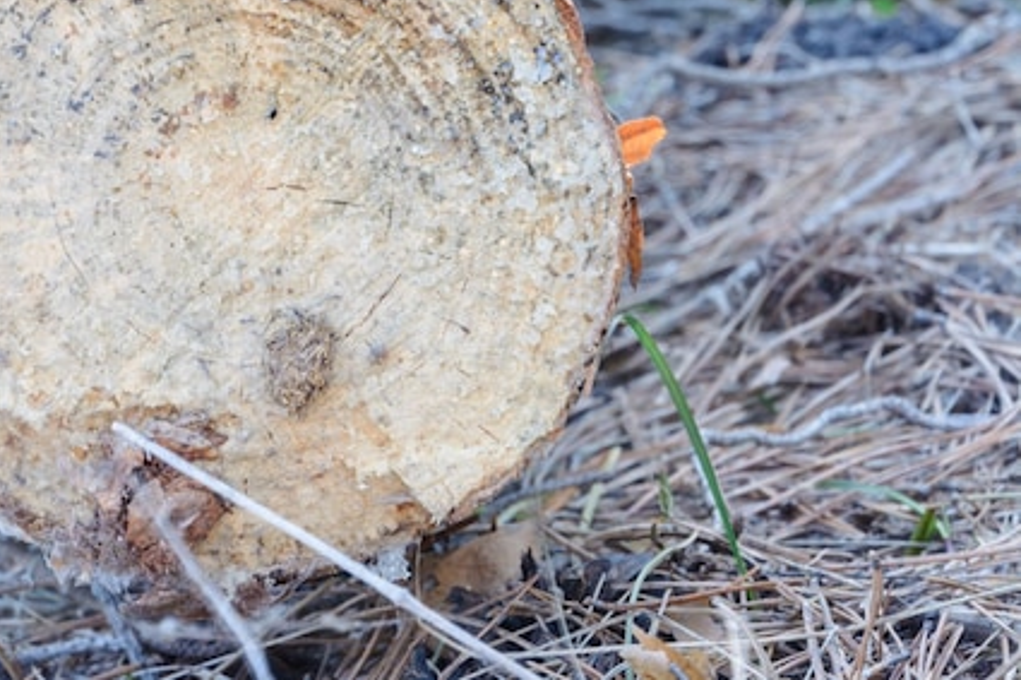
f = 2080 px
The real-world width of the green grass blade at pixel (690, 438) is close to 0.4cm.
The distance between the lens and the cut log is 57.5cm.
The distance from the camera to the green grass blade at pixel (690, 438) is 64.4cm.
